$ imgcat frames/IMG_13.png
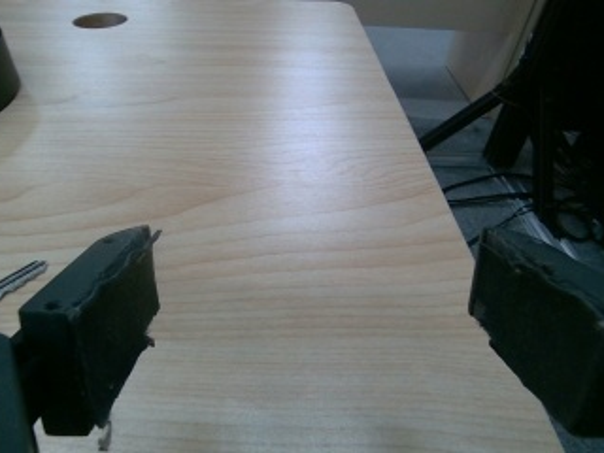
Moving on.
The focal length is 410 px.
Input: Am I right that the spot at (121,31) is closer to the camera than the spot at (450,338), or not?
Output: No
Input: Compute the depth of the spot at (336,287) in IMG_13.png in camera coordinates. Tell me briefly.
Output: Approximately 15.9 centimetres.
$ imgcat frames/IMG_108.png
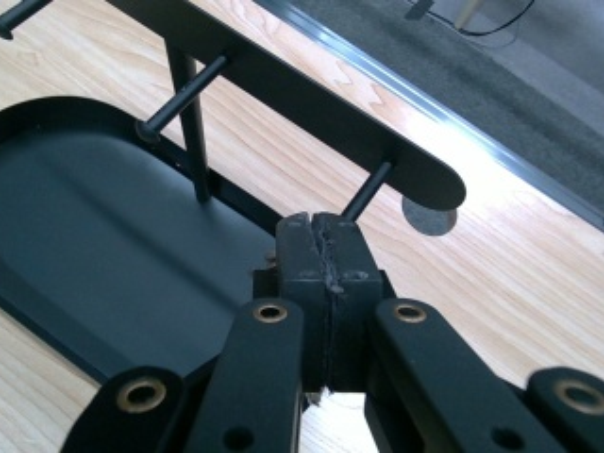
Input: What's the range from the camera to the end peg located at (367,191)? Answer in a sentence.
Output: The end peg located at (367,191) sits about 12.8 centimetres away.
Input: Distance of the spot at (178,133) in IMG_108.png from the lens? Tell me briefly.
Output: Close to 33.1 centimetres.
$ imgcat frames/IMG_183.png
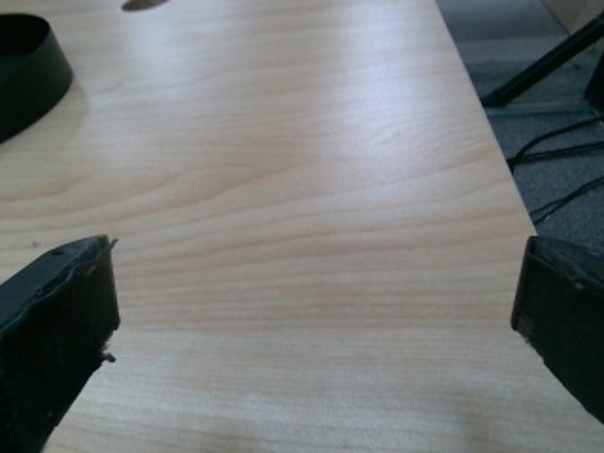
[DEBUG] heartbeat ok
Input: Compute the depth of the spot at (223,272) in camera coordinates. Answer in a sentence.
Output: I'd say 15.4 centimetres.
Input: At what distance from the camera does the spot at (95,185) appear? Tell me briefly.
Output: 19.7 centimetres from the camera.
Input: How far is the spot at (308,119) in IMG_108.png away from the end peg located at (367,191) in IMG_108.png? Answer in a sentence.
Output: They're about 3.4 centimetres apart.
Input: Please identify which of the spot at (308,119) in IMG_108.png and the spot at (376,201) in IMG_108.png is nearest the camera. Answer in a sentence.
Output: I'd say the spot at (308,119) in IMG_108.png.
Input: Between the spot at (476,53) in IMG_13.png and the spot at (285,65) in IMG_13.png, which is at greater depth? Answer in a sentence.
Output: The spot at (476,53) in IMG_13.png is further away.
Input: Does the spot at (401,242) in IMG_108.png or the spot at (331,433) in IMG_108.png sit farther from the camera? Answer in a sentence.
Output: It's the spot at (401,242) in IMG_108.png.
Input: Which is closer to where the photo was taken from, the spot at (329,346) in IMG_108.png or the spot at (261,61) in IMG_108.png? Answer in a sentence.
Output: The spot at (329,346) in IMG_108.png is nearer.
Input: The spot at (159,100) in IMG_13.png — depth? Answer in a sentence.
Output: The spot at (159,100) in IMG_13.png sits about 26.4 centimetres away.
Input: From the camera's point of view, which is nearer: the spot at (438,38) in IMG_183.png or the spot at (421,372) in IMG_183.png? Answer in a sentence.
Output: The spot at (421,372) in IMG_183.png is the nearer one.
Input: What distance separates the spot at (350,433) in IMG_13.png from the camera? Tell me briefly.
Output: Estimated at 12.0 centimetres.
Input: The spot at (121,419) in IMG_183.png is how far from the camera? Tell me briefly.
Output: About 12.0 centimetres.
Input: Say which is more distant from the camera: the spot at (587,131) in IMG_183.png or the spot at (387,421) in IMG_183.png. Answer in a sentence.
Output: The spot at (587,131) in IMG_183.png sits farther back.
